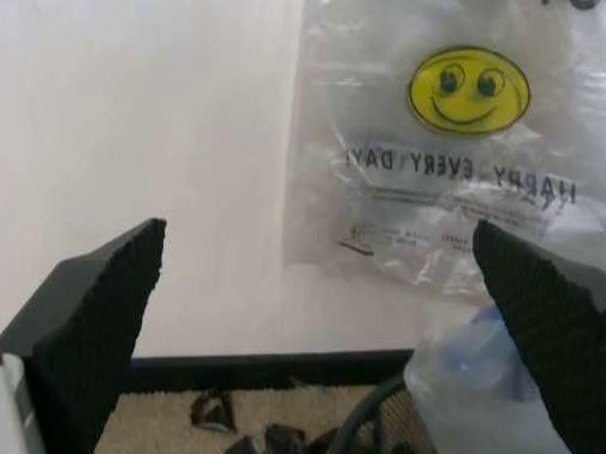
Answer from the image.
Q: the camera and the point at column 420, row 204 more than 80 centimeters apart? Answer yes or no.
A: No
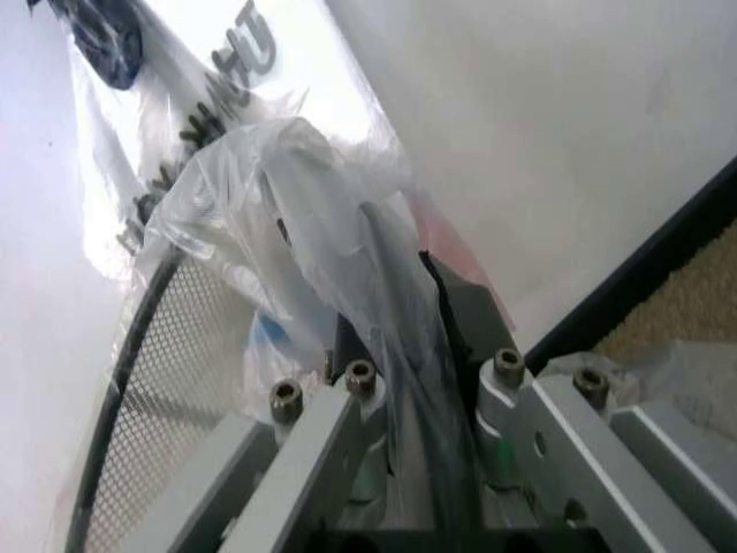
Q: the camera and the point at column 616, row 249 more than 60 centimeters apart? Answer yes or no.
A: No
